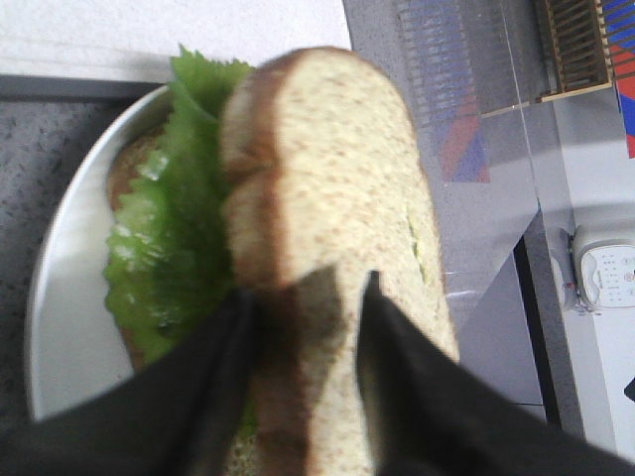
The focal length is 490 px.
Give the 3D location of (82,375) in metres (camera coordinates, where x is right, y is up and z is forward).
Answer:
(-0.064, -0.044, 0.134)

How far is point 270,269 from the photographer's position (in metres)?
0.114

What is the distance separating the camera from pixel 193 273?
0.137 m

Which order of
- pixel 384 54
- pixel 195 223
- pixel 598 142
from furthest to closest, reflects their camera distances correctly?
pixel 598 142 > pixel 384 54 > pixel 195 223

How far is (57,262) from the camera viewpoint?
12.8 centimetres

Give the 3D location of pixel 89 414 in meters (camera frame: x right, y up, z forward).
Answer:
(-0.031, -0.027, 0.067)

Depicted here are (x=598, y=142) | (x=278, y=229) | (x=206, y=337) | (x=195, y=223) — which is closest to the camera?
(x=206, y=337)

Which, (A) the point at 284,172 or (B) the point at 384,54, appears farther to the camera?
(B) the point at 384,54

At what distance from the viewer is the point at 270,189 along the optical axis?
0.115 meters

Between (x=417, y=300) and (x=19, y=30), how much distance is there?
0.474 ft

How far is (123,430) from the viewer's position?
6.4 centimetres

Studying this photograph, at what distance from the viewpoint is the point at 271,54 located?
230mm

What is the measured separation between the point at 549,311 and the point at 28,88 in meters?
0.968

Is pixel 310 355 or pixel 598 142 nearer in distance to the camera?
pixel 310 355

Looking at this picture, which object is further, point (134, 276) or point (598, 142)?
point (598, 142)

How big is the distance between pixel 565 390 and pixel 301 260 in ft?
3.296

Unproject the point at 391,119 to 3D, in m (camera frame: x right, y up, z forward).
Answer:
(0.025, 0.033, 0.168)

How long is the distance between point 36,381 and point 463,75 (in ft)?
1.792

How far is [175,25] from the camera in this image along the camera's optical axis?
0.182 m

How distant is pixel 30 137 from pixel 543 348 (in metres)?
0.993

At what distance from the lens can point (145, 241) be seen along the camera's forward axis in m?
0.133

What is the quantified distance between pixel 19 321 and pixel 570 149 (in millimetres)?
1498

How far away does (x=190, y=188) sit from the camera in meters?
0.135
